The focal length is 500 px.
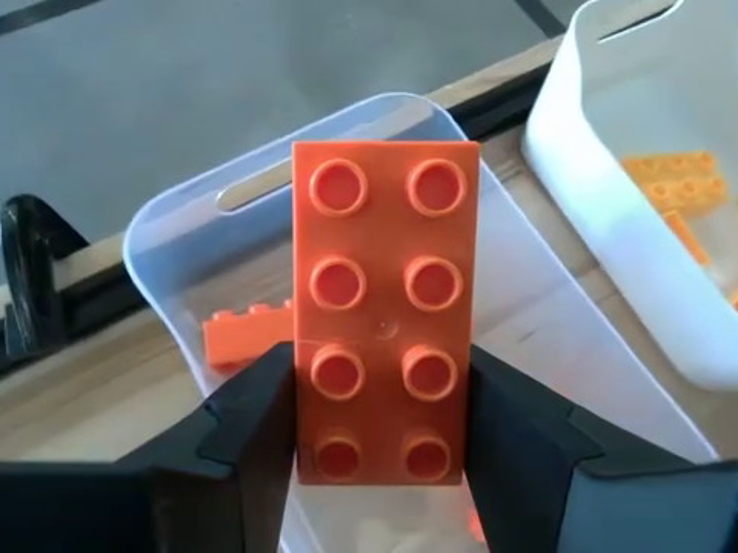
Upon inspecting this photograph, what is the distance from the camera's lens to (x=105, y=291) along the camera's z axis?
0.227 meters

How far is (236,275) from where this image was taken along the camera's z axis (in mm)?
250

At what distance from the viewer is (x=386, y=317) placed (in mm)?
88

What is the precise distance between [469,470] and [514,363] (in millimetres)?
170

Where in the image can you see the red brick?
(385, 307)

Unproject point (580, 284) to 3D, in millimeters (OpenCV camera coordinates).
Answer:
(111, 5, 272)

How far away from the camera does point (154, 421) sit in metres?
0.222

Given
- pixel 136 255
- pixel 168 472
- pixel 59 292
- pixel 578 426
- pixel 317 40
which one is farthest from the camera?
pixel 317 40

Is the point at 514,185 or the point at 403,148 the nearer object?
the point at 403,148

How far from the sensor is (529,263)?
273mm

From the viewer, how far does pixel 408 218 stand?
8.6 cm

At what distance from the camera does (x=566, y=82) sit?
0.241 m

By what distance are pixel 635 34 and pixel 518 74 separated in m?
0.061

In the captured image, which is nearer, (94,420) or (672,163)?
(94,420)

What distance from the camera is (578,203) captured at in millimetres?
271

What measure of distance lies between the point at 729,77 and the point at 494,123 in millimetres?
140

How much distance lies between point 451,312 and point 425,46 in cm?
109.5

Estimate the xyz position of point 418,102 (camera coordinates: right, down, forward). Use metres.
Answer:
(0.020, -0.071, 0.204)

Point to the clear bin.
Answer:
(191,245)
